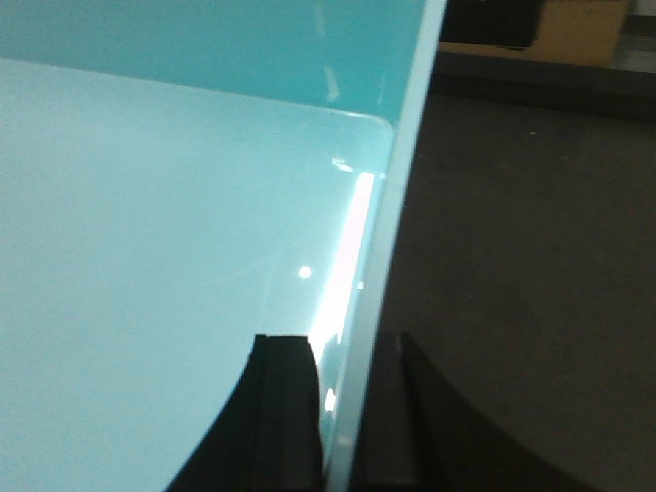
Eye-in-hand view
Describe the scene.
A glossy light-blue object with a rounded edge fills the left side of the view, with dark gripper fingertips at the bottom by its edge. To the right is a dark, plain surface, with a brownish object and something black near the top.
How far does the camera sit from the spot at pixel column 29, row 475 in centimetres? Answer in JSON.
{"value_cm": 17.8}
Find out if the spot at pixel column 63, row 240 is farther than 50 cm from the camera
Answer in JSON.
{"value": false}
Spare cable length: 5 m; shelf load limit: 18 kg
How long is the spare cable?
5 m
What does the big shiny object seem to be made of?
Smooth plastic
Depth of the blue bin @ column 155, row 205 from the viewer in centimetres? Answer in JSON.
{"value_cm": 20.8}
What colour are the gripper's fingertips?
Black
